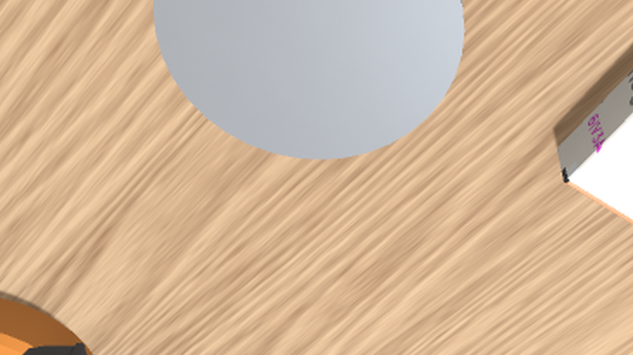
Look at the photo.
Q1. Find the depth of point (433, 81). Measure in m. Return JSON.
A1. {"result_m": 0.293}

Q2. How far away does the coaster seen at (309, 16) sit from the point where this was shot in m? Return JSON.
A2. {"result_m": 0.284}

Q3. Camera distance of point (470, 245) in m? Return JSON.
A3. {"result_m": 0.338}

